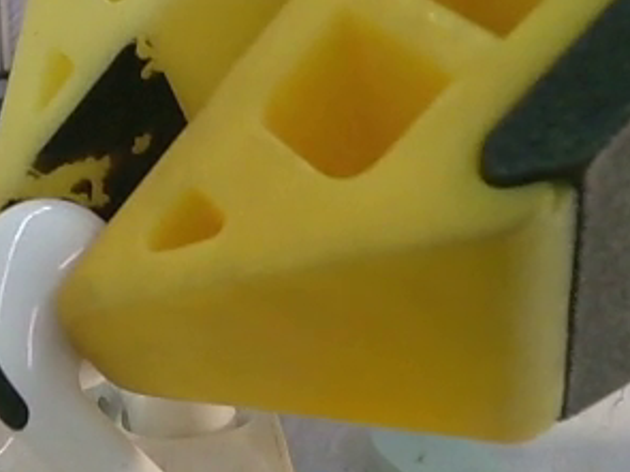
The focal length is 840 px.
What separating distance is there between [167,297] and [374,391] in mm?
17

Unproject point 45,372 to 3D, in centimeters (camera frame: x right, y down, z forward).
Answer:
(-2.0, 1.0, 6.1)

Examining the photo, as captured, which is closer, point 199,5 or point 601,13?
point 601,13

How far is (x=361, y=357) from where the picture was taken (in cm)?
5.9

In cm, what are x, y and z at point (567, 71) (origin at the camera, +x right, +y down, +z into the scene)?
(1.3, -0.9, 4.7)

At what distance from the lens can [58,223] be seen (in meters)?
0.065

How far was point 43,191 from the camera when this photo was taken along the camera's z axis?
72 millimetres

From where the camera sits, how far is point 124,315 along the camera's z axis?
0.194ft

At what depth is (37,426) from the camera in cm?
5.9

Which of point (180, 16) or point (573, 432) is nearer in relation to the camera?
point (180, 16)

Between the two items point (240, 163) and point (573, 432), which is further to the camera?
point (573, 432)

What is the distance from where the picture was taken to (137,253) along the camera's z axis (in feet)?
0.194

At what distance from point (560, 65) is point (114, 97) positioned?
1.53 inches

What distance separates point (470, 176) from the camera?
1.89 inches

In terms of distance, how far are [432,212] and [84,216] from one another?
3.2 centimetres

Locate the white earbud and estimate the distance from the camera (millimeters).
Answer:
(35, 338), 62 millimeters

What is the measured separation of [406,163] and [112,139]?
0.033 metres

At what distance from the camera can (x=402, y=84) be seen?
2.22 inches
